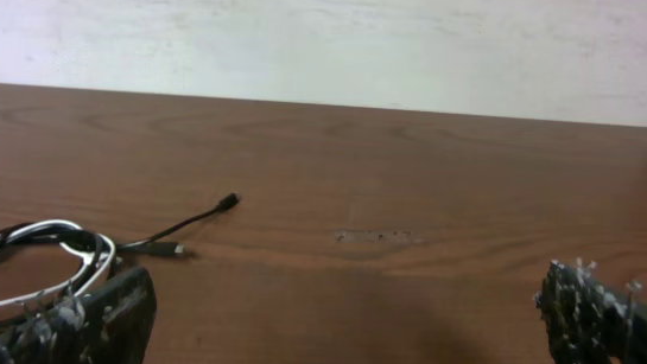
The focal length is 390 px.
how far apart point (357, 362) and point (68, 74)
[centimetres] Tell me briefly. Point (68, 74) lies at a distance from point (357, 362) of about 62.1 centimeters.
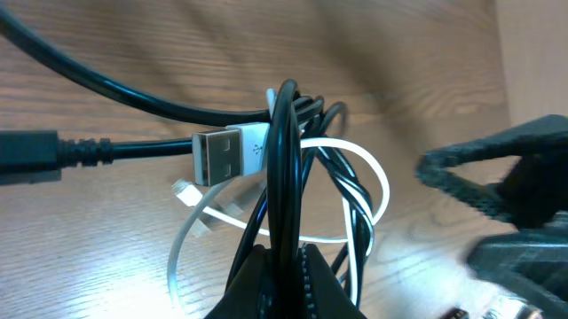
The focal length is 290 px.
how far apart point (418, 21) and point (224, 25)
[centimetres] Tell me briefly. Point (224, 25) lies at a distance from point (418, 21) of about 40.4 centimeters.
